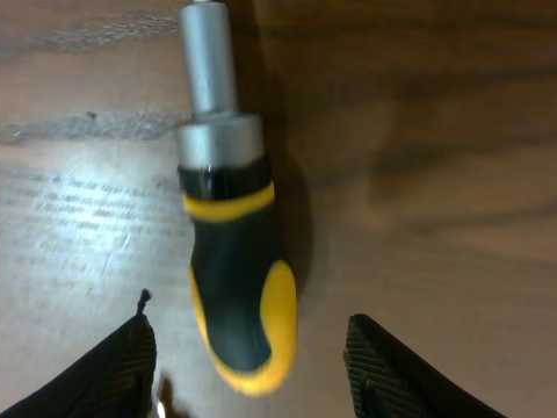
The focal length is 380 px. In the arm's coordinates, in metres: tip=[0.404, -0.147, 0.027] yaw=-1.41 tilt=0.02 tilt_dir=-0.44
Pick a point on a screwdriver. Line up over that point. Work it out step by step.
Screwdriver: pixel (243, 285)
Spot straight below the gripper: (247, 325)
Gap right in the image ≈ -0.001 m
Gap up in the image ≈ 0.011 m
Image right, in the arm's axes = (cos(yaw), sin(yaw)) = (cos(-1.41), sin(-1.41)) = (0.160, -0.987)
Image up, in the arm's axes = (-sin(yaw), cos(yaw)) = (0.987, 0.160)
Move = gap right · image right + gap up · image up = -0.001 · (0.160, -0.987) + 0.011 · (0.987, 0.160) = (0.011, 0.003) m
Goal = tip + move = (0.404, -0.147) + (0.011, 0.003) = (0.415, -0.144) m
Distance to move = √(0.011² + 0.003²) = 0.011 m
Lined up before moving (within 0.02 m)? 0.011 < 0.02, so yes
